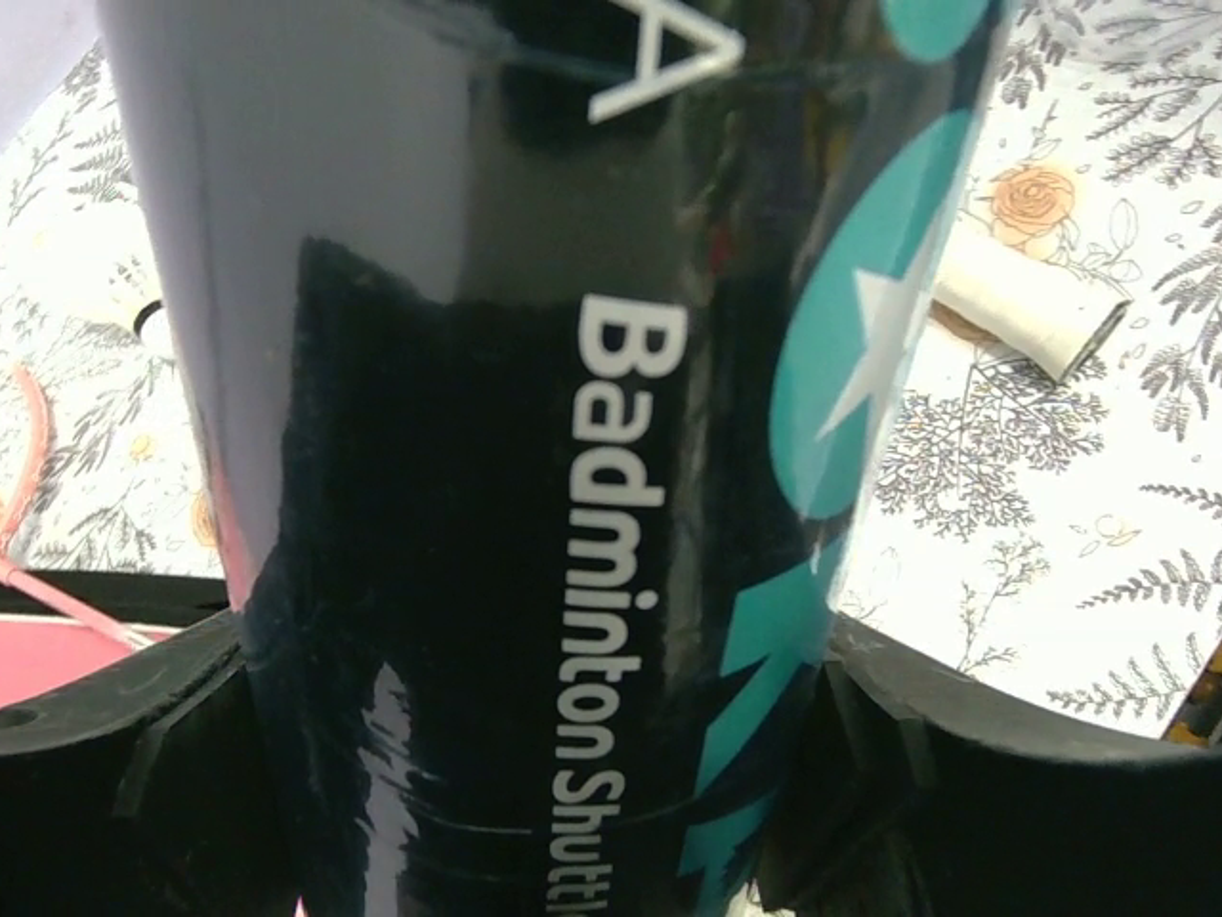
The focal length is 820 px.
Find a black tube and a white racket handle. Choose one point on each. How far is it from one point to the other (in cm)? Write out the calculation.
Black tube: at (537, 258), depth ≈ 4.8 cm
White racket handle: at (1020, 297), depth ≈ 26.3 cm
Offset across the image ≈ 15.7 cm
Depth offset = 26.3 - 4.8 = 21.5 cm
Distance = √(offset across the image² + depth offset²) = √(15.7² + 21.5²) = 26.6 cm
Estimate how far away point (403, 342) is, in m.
0.05
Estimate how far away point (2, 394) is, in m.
0.46
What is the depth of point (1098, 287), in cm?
25.6
